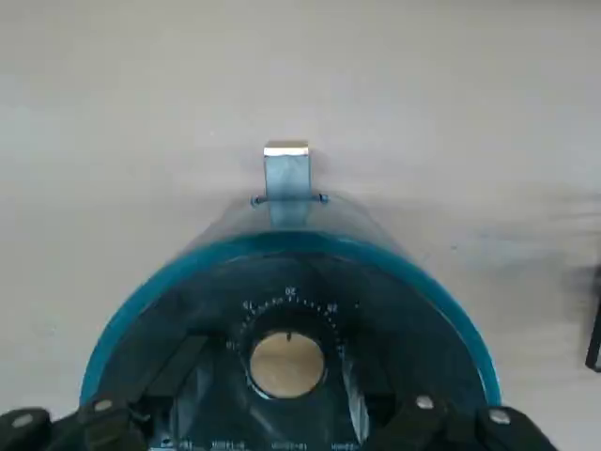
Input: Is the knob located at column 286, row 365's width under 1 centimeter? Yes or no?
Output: No.
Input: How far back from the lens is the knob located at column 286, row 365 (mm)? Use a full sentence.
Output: The knob located at column 286, row 365 lies at roughly 151 millimeters from the camera.
